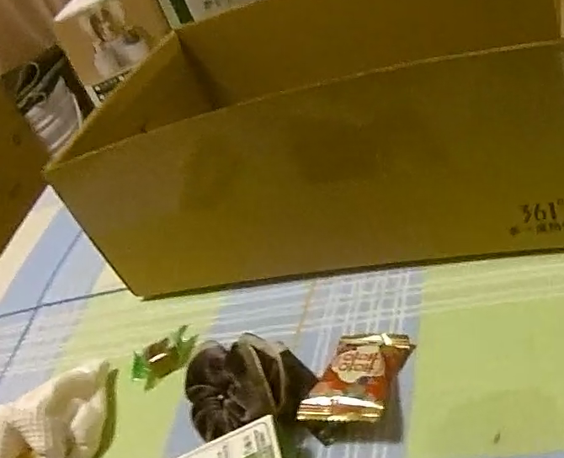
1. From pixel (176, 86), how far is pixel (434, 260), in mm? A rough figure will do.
299mm
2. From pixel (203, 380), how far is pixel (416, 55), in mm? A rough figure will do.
324mm
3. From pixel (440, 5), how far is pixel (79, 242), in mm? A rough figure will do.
396mm
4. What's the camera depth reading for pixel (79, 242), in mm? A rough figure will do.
615mm
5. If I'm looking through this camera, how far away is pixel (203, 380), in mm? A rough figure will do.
328mm
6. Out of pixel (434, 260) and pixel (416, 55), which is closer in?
Pixel (434, 260)
